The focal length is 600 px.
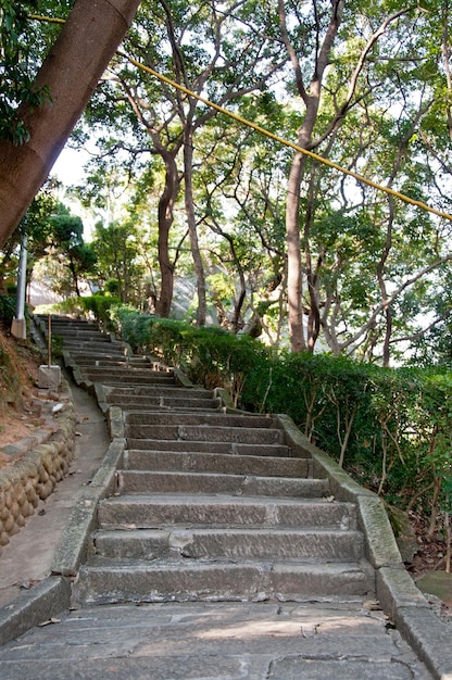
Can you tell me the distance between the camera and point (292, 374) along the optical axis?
788cm

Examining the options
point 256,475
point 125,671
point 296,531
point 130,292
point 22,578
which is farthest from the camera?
point 130,292

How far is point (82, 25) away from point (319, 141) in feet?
21.3

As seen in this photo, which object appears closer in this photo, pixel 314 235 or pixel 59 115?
pixel 59 115

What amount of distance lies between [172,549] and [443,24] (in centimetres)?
1036

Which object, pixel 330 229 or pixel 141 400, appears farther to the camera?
pixel 330 229

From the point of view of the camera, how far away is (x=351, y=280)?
18.0 metres

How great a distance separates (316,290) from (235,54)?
20.1 ft

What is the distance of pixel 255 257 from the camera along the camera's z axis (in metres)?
18.9

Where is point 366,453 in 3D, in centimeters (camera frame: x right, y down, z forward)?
(158, 127, 678)

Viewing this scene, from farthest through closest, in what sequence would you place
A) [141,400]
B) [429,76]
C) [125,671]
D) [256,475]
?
[429,76] > [141,400] > [256,475] > [125,671]

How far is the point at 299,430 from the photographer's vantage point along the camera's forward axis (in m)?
7.58

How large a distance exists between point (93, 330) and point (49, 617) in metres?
18.0

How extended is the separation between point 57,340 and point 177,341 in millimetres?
3474

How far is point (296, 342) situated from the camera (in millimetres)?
9578

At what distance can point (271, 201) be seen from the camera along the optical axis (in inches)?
736

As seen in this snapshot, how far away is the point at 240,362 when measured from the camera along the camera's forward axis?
9.64 m

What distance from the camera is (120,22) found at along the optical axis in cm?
435

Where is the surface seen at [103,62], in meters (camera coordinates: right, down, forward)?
(-0.89, -2.02, 4.39)

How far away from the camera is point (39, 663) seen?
9.27 ft

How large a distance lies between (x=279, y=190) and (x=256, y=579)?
15.1 metres

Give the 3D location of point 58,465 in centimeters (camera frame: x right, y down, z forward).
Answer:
(-171, 128, 617)
